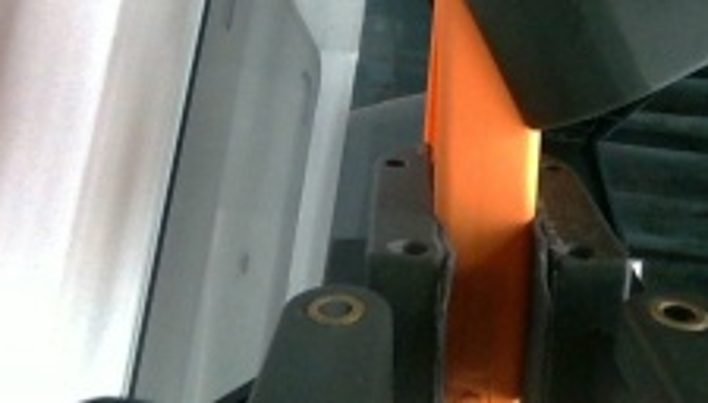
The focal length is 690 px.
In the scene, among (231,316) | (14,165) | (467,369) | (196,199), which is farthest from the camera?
(231,316)

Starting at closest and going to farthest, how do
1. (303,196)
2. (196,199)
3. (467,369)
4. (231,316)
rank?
1. (467,369)
2. (196,199)
3. (231,316)
4. (303,196)

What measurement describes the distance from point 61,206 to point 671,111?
6.695ft

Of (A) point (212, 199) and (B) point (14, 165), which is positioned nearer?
(B) point (14, 165)

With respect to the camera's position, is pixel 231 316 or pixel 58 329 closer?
pixel 58 329

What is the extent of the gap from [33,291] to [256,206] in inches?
5.58

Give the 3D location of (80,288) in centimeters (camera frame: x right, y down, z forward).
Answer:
(-6.0, 1.9, 15.8)

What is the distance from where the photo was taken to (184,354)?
203mm

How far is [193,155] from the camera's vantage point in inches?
8.15

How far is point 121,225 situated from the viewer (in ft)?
0.563

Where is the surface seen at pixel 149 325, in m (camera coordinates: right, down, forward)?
(-0.055, 0.033, 0.191)

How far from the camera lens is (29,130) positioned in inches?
5.19

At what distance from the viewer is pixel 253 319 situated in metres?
0.298

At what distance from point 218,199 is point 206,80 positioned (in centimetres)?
4.6

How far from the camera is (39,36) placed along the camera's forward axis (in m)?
0.130

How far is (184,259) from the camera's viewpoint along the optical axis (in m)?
0.211

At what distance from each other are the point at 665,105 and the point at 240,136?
1934 mm

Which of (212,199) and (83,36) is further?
(212,199)

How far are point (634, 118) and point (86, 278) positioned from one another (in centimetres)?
198.3

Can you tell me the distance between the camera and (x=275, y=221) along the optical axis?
1.017ft

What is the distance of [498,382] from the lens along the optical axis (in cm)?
8.2

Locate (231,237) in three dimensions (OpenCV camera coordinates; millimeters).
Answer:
(-44, 13, 252)
